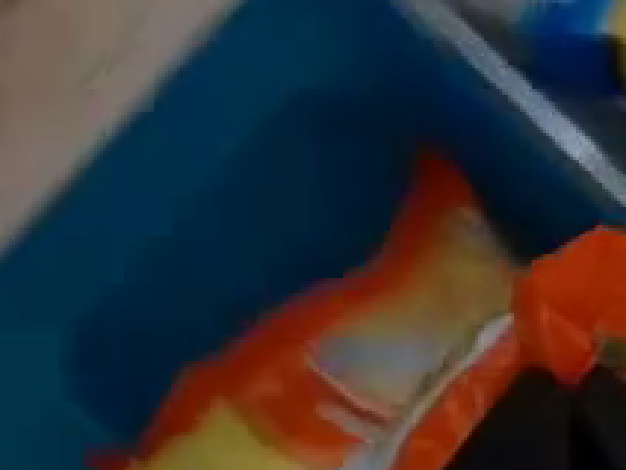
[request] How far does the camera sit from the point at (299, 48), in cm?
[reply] about 24.1 cm
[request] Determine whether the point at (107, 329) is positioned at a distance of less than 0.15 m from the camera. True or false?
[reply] false
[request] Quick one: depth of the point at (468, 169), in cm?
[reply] about 23.5 cm
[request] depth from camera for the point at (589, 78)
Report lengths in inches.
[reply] about 7.7 in
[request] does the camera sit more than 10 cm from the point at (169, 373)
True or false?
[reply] true
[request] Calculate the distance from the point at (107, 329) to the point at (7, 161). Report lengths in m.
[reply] about 0.047 m
